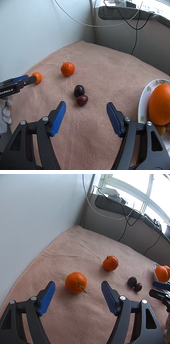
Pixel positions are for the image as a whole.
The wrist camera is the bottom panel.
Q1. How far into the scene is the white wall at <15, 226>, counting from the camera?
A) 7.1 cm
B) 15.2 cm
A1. A)

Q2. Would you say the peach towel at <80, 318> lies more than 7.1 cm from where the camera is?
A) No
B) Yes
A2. B)

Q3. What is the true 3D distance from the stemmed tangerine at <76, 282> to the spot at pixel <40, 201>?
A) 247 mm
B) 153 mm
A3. B)

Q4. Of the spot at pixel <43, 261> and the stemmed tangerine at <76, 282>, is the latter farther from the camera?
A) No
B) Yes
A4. A)

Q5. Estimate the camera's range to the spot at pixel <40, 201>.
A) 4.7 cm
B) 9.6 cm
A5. B)

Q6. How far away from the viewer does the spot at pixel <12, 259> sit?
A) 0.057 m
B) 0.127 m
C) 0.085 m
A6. C)

